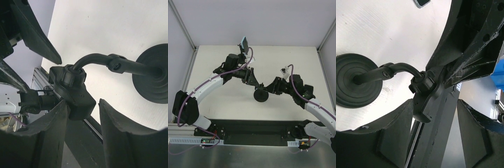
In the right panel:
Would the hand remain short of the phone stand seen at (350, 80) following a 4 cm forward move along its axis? yep
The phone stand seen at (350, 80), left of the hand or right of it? left
